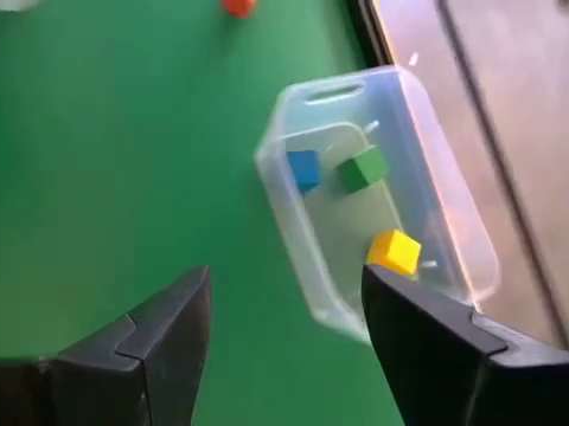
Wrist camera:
Of the spot at <31, 186> and the small yellow cube located at <394, 251>, which one is farther from the camera?
=> The small yellow cube located at <394, 251>.
Of the small green cube located at <366, 168> and the spot at <133, 188>, which one is farther from the camera?
=> The small green cube located at <366, 168>.
Who's farther from the camera here, the spot at <159, 347> or the small blue cube located at <304, 169>?
=> The small blue cube located at <304, 169>.
From the camera, how far is the spot at <308, 129>?
=> 354 millimetres.
In this picture, how far from the camera is the spot at <217, 129>?
=> 335 millimetres.
distance camera the spot at <413, 247>
=> 347 millimetres.
dist the small green cube located at <366, 168> to the small yellow cube located at <394, 251>?
=> 76 millimetres.
